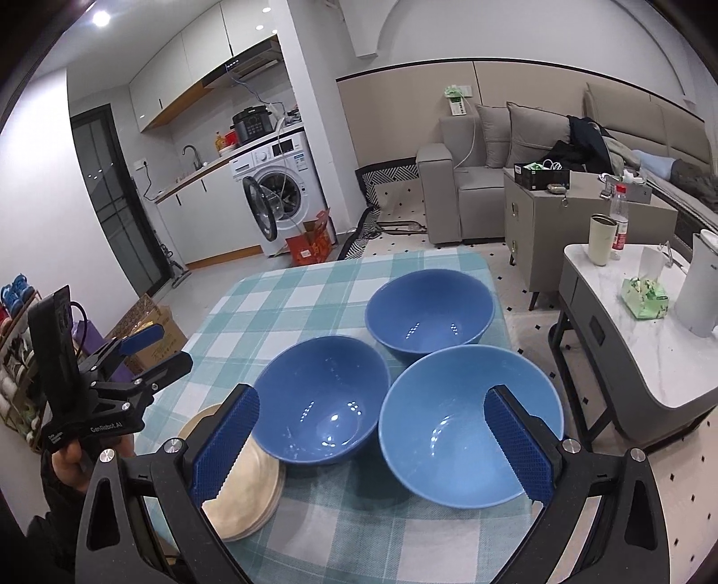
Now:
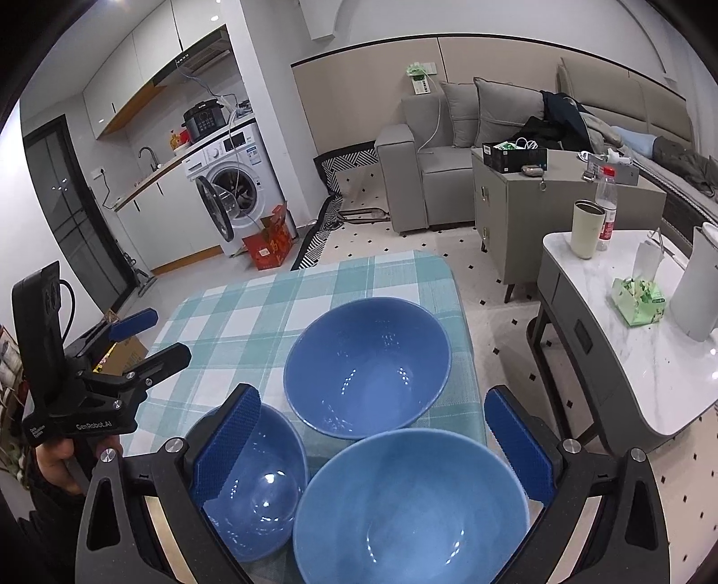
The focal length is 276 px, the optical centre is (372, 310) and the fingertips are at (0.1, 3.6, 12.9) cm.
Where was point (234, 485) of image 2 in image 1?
[301, 416]
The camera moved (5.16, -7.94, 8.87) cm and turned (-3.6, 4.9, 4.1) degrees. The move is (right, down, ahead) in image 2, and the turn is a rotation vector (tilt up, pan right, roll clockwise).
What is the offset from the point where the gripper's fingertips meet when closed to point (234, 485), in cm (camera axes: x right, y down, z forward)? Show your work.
In image 1: (301, 416)
Lens distortion: too large to triangulate
Estimated depth: about 24.0 cm
Right of the camera: about -15.8 cm
Down from the camera: about 20.0 cm
Offset = (right, down, depth) - fingertips = (-15.8, 20.0, 24.0) - (0.1, 3.6, 12.9) = (-15.9, 16.4, 11.1) cm
Is that point where the fingertips would close? no
